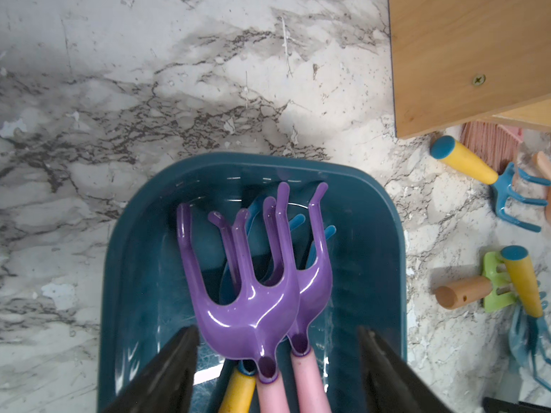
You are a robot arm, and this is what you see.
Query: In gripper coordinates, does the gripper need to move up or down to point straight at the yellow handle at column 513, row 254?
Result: down
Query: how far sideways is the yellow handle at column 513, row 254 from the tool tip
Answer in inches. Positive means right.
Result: +11.6
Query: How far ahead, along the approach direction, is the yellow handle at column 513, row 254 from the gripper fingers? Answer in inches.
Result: 6.9
